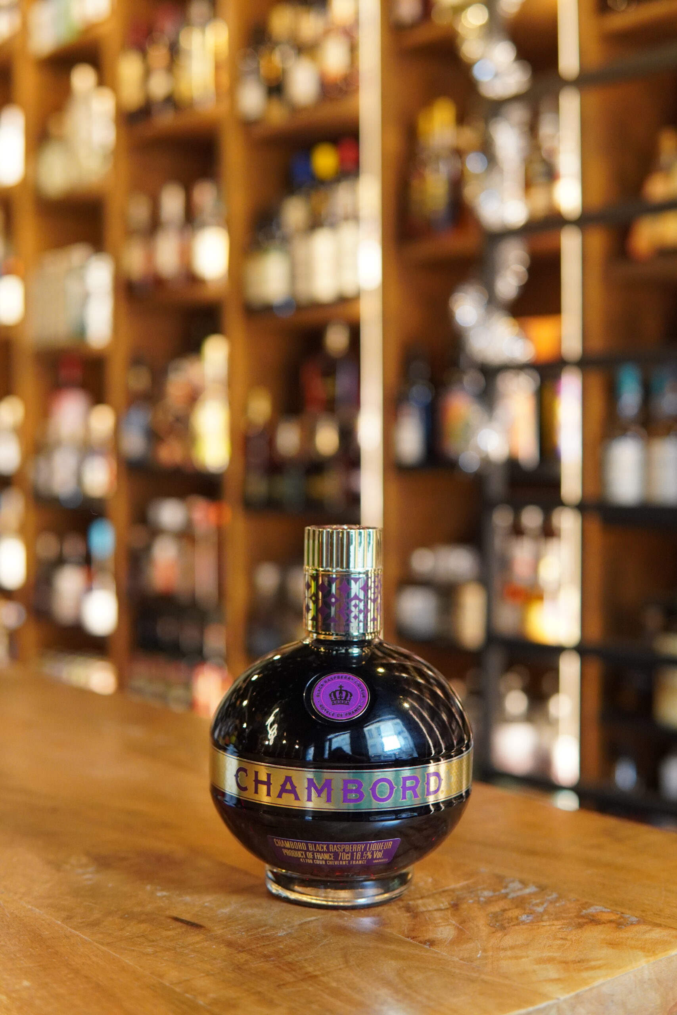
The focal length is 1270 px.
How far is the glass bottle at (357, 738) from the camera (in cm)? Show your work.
Opposite edges: (338, 523), (338, 907)
Physical size ≈ 18.0 cm
Apparent size = 907 - 523 = 384 px
Depth = focal length * physical size / apparent size = 1270 * 18.0 / 384 = 59.5 cm
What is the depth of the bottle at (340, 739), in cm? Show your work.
Opposite edges: (340, 524), (340, 907)
Physical size ≈ 17.9 cm
Apparent size = 907 - 524 = 383 px
Depth = focal length * physical size / apparent size = 1270 * 17.9 / 383 = 59.4 cm
